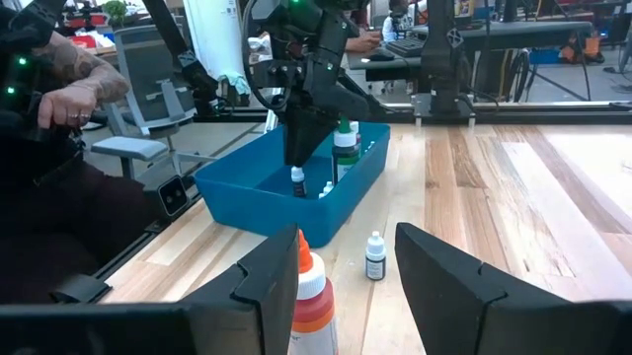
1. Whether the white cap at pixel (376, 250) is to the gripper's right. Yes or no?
yes
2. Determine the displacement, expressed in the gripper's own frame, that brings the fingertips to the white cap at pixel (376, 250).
right: 0.045 meters / down: 0.110 meters / forward: 0.158 meters
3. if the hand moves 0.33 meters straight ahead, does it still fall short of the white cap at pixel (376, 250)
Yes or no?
no
